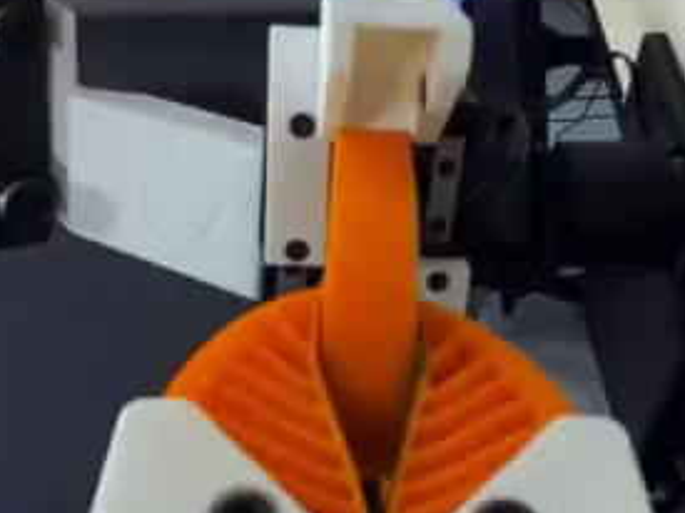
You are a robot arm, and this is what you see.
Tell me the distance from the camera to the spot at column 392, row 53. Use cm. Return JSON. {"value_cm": 23.8}
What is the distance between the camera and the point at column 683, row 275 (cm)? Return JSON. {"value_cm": 45.5}
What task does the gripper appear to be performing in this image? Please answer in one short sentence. The gripper appears to be grasping or releasing an orange strip-like part attached to a white piece.
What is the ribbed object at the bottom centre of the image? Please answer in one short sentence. It is a pair of orange, ribbed gripper fingers with white mounts.
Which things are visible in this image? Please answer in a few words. Orange ribbed fingers, orange strip, white parts, black equipment, screws, cables, dark surface
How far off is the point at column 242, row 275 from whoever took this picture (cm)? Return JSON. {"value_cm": 33.3}
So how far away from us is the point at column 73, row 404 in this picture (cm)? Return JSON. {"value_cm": 323.5}
